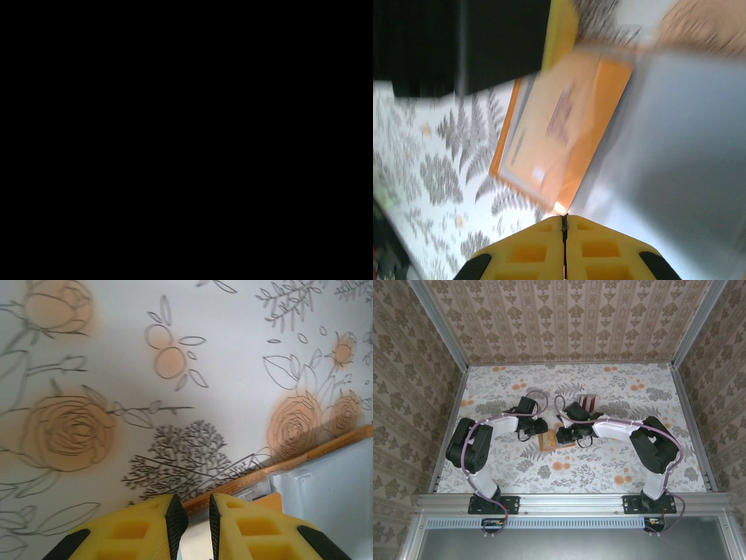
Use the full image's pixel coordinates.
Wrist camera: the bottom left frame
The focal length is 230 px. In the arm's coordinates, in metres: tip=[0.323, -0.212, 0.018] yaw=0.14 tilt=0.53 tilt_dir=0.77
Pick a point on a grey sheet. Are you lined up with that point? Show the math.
Grey sheet: pixel (326, 495)
Spot straight below the gripper: (187, 497)
Gap right in the picture ≈ 0.075 m
Gap up in the picture ≈ -0.012 m
Picture right, in the arm's axes = (cos(yaw), sin(yaw)) = (cos(0.14), sin(0.14)) = (0.990, 0.140)
Picture up, in the arm's axes = (-sin(yaw), cos(yaw)) = (-0.140, 0.990)
Move = gap right * picture right + gap up * picture up = 0.075 * (0.990, 0.140) + (-0.012) * (-0.140, 0.990) = (0.076, -0.001) m
Goal = tip + move = (0.323, -0.212) + (0.076, -0.001) = (0.399, -0.213) m
Length of the move = sqrt(0.076^2 + (-0.001)^2) = 0.076 m
Lined up (within 0.02 m)? 0.076 >= 0.02, so no
